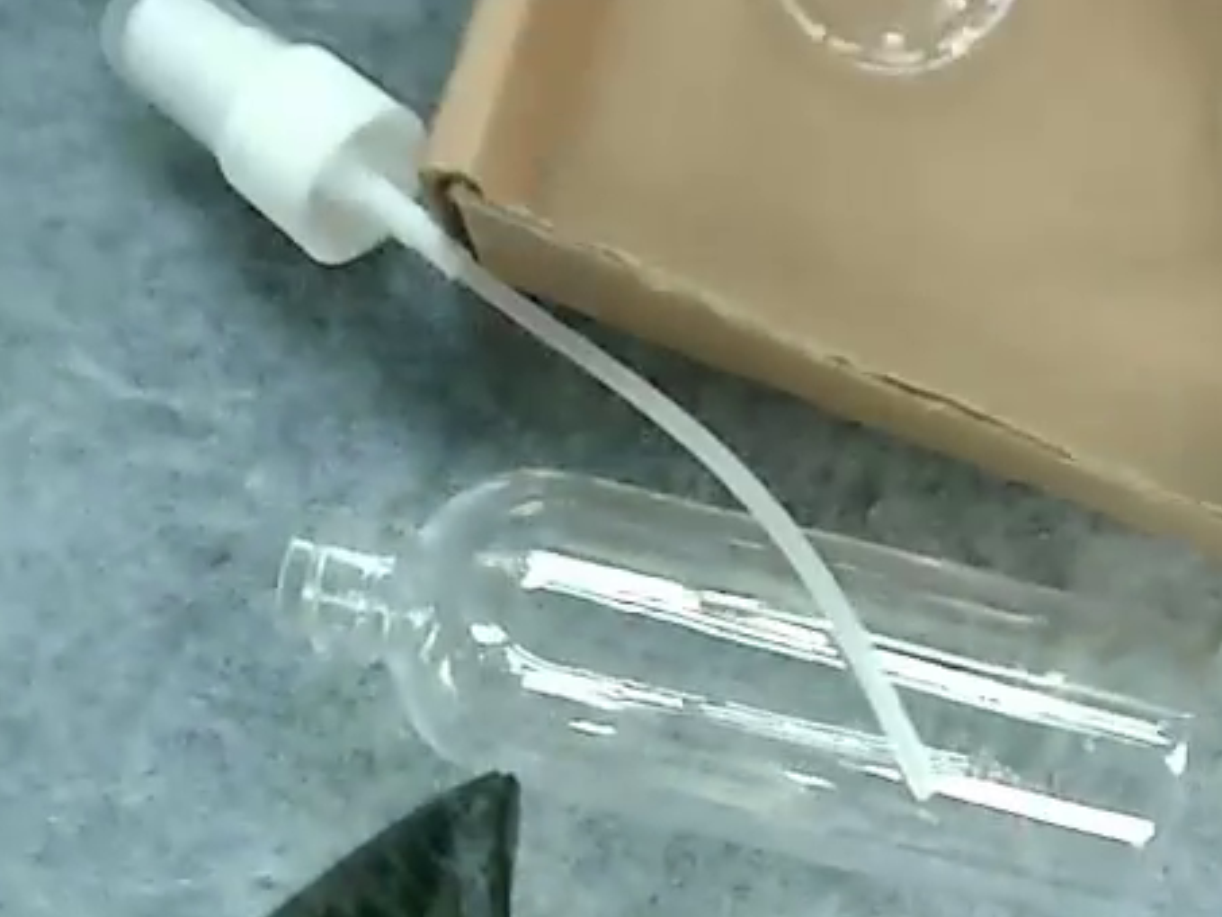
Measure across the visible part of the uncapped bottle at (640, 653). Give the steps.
True size ≈ 13.5 cm
Endpoints: (282, 567), (1179, 784)
Size in pixels = √((1179 − 282)² + (784 − 567)²) = 923 px
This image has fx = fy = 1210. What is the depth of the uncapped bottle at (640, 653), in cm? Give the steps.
Depth = focal length × true size / size in pixels = 1210 × 13.5 / 923 = 17.7 cm
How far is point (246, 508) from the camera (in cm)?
17.6
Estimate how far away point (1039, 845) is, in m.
0.179
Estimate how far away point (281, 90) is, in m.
0.154
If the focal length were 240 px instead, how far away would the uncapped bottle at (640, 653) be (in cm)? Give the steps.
Depth = focal length × true size / size in pixels = 240 × 13.5 / 923 = 3.5 cm
